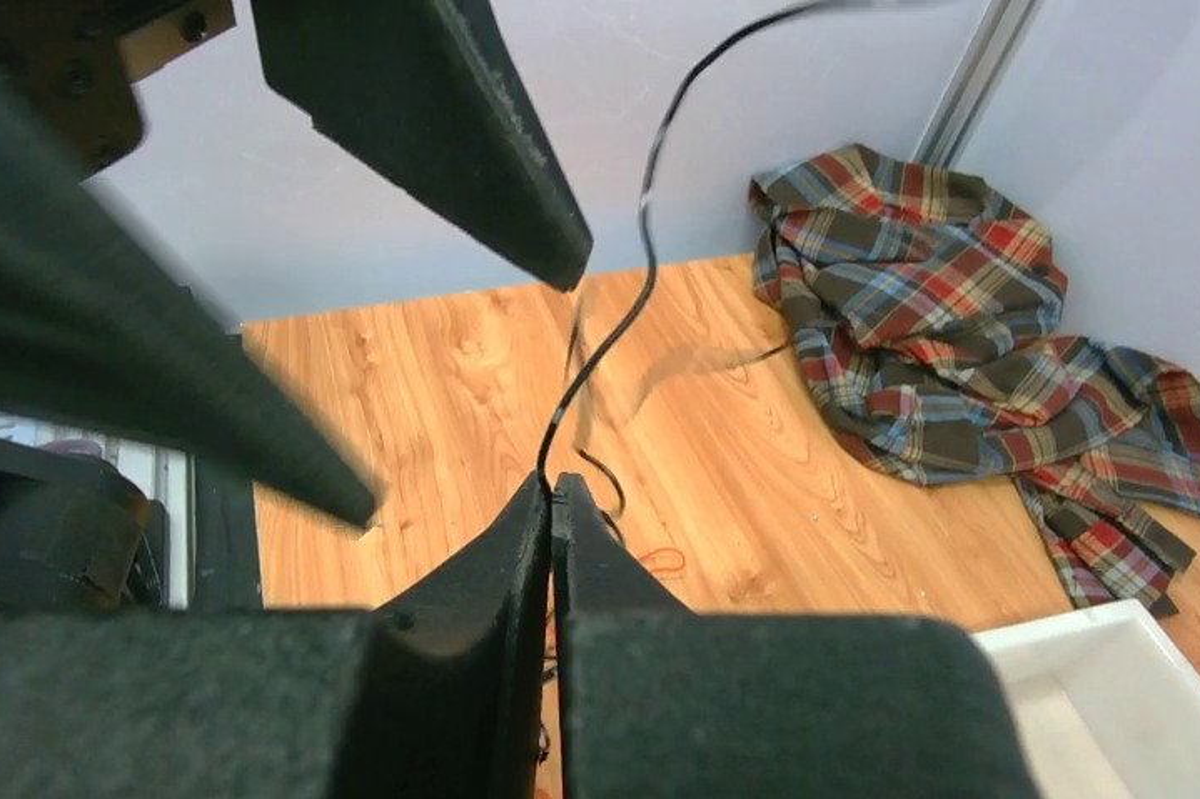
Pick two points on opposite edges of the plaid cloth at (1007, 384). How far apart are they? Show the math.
Real size ≈ 43.3 cm
Opposite edges: (750, 194), (1172, 506)
Size in the image = √((1172 − 750)² + (506 − 194)²) = 525 px
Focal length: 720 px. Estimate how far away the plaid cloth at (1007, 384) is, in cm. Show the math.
Depth = focal length × real size ÷ size in the image = 720 × 43.3 ÷ 525 = 59.4 cm
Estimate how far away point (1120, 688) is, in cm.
39.1
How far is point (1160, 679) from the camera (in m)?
0.37
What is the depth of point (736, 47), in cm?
59.0
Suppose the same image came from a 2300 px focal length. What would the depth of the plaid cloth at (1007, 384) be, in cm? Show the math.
Depth = focal length × real size ÷ size in the image = 2300 × 43.3 ÷ 525 = 189.7 cm
